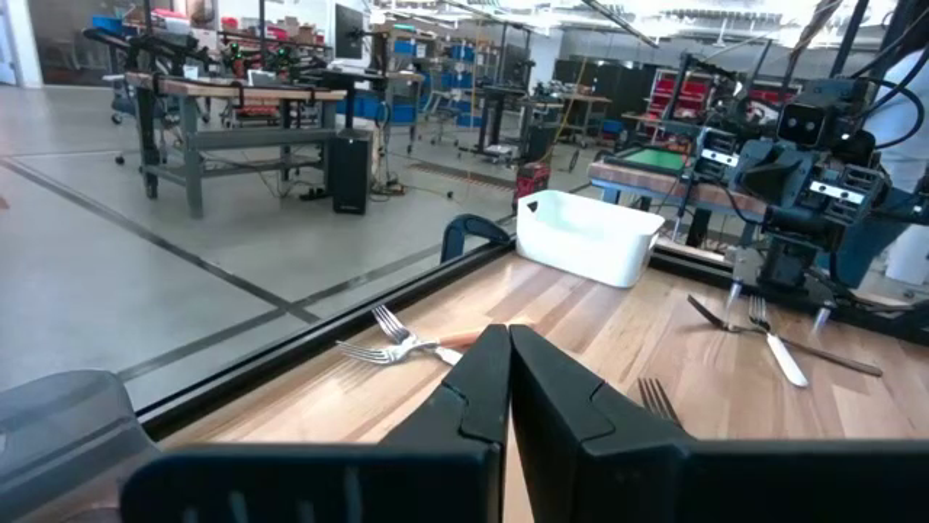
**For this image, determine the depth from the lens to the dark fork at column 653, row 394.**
roughly 42.1 cm

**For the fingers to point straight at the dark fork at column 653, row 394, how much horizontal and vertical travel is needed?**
right: 15.6 cm, down: 19.7 cm

